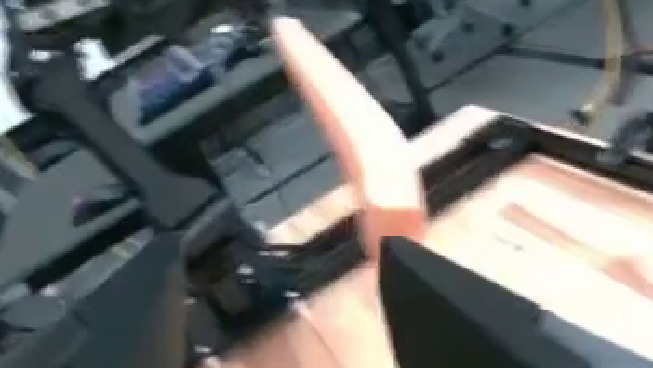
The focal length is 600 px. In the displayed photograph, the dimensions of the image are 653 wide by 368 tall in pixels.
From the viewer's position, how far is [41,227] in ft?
3.521

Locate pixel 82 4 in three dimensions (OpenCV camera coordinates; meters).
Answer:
(-0.132, -0.097, 0.307)

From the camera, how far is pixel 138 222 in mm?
977

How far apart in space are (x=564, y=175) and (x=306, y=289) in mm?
285

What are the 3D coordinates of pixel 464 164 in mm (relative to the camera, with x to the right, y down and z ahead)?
(154, -24, 718)

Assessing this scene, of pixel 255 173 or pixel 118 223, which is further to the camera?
pixel 255 173

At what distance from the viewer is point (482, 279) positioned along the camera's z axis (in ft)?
0.295

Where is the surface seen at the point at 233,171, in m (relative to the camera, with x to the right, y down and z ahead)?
(-0.553, -0.073, 3.502)

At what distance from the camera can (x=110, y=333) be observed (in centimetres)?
6.5

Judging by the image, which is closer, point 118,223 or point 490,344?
point 490,344

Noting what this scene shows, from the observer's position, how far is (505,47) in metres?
3.316

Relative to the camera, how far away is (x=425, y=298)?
0.292 ft

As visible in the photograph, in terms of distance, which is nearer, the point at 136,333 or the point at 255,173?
the point at 136,333

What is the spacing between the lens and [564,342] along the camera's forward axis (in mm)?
72

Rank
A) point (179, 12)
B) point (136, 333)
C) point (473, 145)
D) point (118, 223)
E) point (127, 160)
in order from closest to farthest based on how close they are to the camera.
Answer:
point (136, 333) < point (179, 12) < point (127, 160) < point (473, 145) < point (118, 223)

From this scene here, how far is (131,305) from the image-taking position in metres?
0.072

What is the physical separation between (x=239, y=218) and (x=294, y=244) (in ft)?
0.378

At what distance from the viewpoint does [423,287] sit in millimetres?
89

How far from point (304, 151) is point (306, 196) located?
0.490 meters

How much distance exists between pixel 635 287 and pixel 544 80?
2489 mm

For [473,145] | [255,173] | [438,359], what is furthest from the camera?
[255,173]

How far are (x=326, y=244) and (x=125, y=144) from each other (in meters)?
0.252

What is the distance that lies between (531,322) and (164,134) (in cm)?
93.9
